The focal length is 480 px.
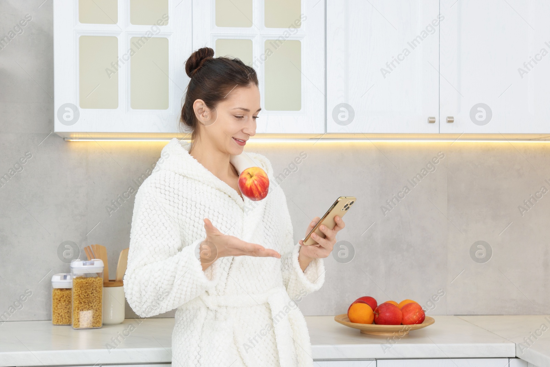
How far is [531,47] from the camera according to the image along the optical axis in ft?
5.32

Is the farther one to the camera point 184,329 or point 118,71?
point 118,71

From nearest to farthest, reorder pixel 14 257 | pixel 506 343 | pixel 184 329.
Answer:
pixel 184 329
pixel 506 343
pixel 14 257

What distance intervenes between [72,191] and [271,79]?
0.90 m

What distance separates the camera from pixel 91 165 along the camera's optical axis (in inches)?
72.9

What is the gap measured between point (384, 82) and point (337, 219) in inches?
25.3

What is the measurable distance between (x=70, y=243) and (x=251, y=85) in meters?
1.05

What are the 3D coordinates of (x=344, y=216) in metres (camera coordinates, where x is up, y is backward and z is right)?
(-0.13, -1.94, 0.28)

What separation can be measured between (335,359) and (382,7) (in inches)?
45.3

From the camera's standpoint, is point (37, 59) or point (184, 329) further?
point (37, 59)

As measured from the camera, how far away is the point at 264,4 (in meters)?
1.58

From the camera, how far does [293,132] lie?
1.60 meters

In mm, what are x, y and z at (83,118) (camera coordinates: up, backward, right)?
(209, -1525, -614)

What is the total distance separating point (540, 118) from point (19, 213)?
6.29ft

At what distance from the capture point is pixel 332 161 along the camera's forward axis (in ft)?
6.32

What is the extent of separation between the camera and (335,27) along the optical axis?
5.22 feet

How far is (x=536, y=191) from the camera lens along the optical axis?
6.49 feet

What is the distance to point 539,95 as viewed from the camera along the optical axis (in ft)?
5.32

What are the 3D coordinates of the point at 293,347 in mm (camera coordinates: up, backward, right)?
(-426, -1236, 48)

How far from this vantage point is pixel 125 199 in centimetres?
185

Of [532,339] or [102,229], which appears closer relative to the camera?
[532,339]

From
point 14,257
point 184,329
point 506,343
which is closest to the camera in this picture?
point 184,329

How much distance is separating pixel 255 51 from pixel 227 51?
9 cm
